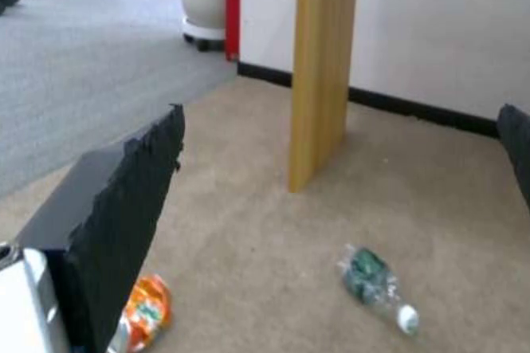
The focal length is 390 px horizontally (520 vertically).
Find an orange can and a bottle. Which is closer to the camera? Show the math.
Orange can: at (143, 315), depth ≈ 56.9 cm
Bottle: at (377, 287), depth ≈ 65.6 cm
Depths: 56.9 < 65.6
Closer to the camera: orange can
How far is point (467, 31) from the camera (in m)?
1.305
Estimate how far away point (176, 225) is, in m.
0.820
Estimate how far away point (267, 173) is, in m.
1.030
